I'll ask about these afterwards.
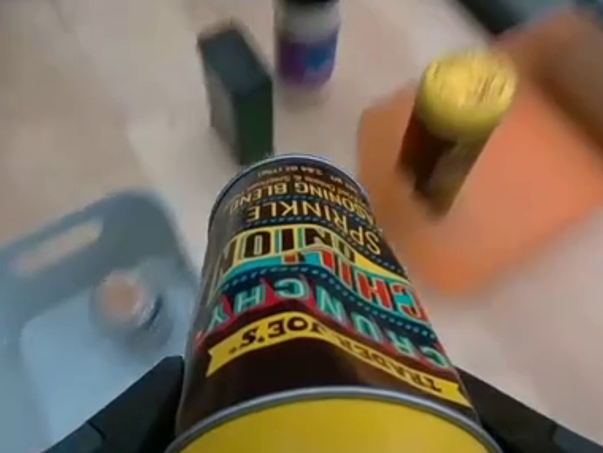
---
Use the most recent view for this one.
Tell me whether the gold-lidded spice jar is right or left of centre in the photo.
Right
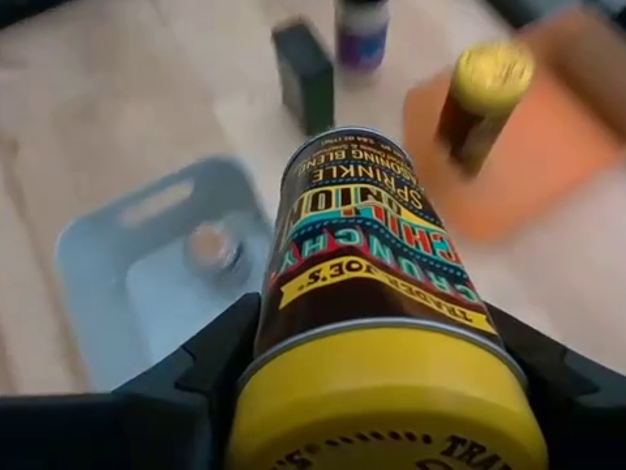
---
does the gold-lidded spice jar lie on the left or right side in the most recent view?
Right
